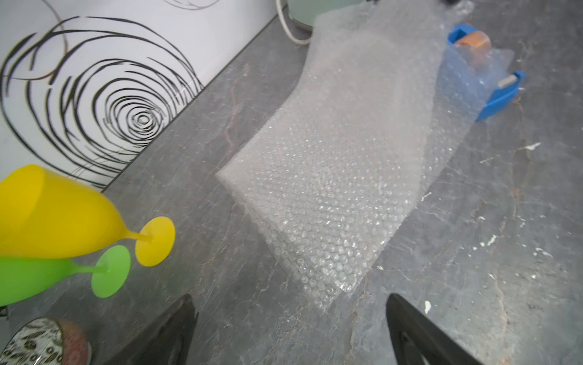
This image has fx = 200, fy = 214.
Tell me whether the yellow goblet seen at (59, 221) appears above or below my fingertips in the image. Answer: The yellow goblet seen at (59, 221) appears above the fingertips in the image.
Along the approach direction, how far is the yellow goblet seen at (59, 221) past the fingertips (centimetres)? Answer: 9.5 centimetres ahead.
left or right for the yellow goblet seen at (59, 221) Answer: Should be left.
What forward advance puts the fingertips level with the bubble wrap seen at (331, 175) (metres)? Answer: Close to 0.204 metres.
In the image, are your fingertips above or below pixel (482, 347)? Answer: In the image, the fingertips are above pixel (482, 347).
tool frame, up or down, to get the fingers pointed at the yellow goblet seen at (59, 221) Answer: Shift down.
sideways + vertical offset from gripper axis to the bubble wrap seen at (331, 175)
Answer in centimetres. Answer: It's 6.0 centimetres to the right and 3.3 centimetres down.
